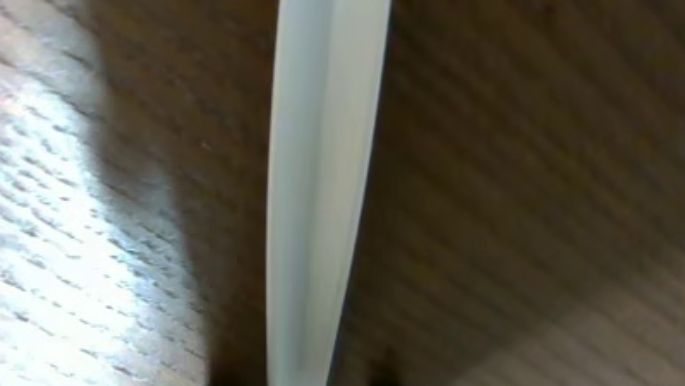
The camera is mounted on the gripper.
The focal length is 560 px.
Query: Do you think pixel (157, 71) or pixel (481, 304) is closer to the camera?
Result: pixel (157, 71)
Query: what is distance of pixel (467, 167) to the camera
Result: approx. 73 mm
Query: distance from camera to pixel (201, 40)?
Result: approx. 63 mm
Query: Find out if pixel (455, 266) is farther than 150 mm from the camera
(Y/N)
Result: N
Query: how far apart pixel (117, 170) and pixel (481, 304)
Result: approx. 56 mm
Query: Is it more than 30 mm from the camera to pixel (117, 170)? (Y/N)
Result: Y
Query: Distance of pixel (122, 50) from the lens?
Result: approx. 63 mm
